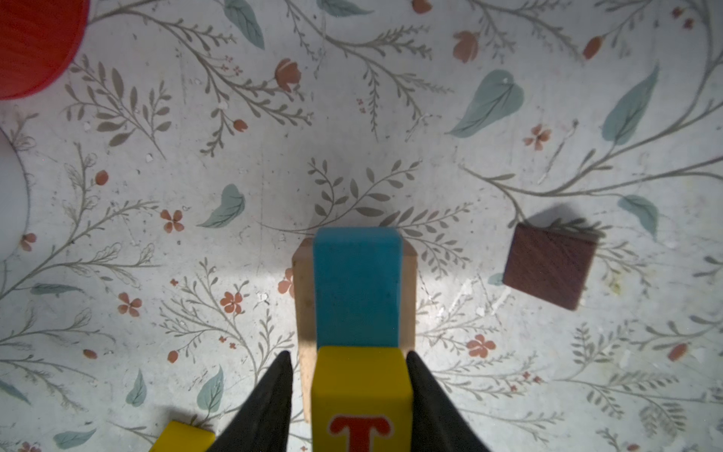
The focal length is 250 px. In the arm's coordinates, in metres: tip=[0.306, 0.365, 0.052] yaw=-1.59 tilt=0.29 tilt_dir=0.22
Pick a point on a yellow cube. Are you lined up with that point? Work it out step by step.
Yellow cube: pixel (362, 385)
Where the gripper would land: (345, 366)
Offset right in the picture ≈ 0.006 m
Offset up in the picture ≈ 0.010 m, after correcting for the viewing angle (in raw pixels, the point is below the landing spot)
Picture right, in the arm's axes = (cos(yaw), sin(yaw)) = (cos(-1.59), sin(-1.59)) = (-0.019, -1.000)
Picture up, in the arm's axes = (-sin(yaw), cos(yaw)) = (1.000, -0.019)
Move = offset right × picture right + offset up × picture up = 0.006 × (-0.019, -1.000) + 0.010 × (1.000, -0.019) = (0.010, -0.006) m
New position = tip + move = (0.306, 0.365) + (0.010, -0.006) = (0.316, 0.359) m
Length of the move = √(0.010² + (-0.006)²) = 0.012 m
Lined up (within 0.02 m)? 0.012 < 0.02, so yes
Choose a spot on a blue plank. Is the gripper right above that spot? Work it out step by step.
Blue plank: pixel (357, 255)
Where the gripper would land: (345, 366)
Offset right in the picture ≈ 0.004 m
Offset up in the picture ≈ 0.042 m
Picture right, in the arm's axes = (cos(yaw), sin(yaw)) = (cos(-1.59), sin(-1.59)) = (-0.019, -1.000)
Picture up, in the arm's axes = (-sin(yaw), cos(yaw)) = (1.000, -0.019)
Move = offset right × picture right + offset up × picture up = 0.004 × (-0.019, -1.000) + 0.042 × (1.000, -0.019) = (0.042, -0.005) m
New position = tip + move = (0.306, 0.365) + (0.042, -0.005) = (0.348, 0.360) m
Length of the move = √(0.042² + (-0.005)²) = 0.042 m
Lined up (within 0.02 m)? 0.042 ≥ 0.02, so no
